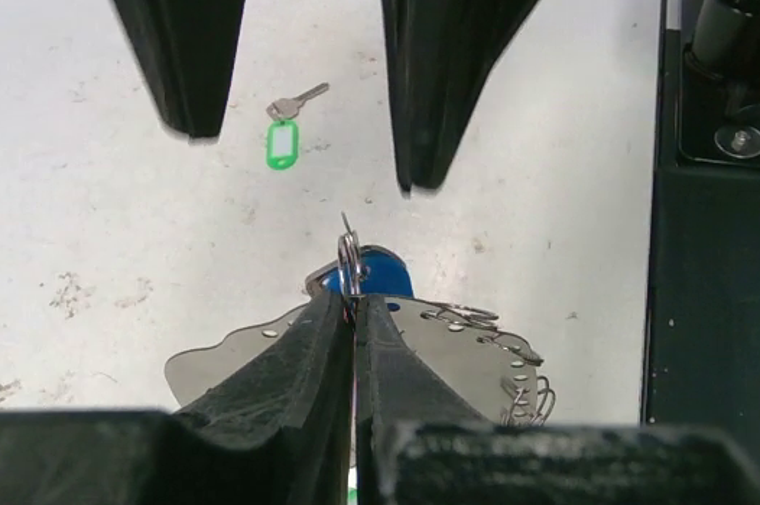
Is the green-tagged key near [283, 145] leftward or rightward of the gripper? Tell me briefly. left
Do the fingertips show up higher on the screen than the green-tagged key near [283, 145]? No.
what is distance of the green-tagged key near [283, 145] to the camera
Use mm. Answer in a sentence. I'd estimate 463 mm.
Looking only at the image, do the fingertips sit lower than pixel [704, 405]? No.
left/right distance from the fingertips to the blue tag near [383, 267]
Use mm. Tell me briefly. Roughly 7 mm right.
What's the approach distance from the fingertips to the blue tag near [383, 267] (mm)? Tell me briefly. Roughly 8 mm ahead of the tips.
